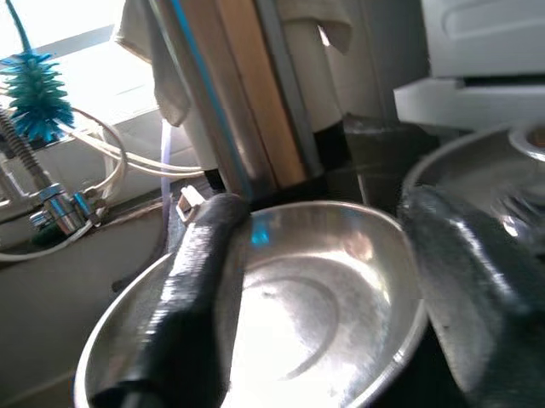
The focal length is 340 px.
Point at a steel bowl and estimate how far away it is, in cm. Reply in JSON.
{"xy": [334, 320], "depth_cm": 18.2}
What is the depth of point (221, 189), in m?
0.419
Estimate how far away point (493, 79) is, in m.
0.370
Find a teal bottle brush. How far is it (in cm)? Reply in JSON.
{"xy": [32, 84], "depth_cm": 34.2}
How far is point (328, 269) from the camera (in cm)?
20.9
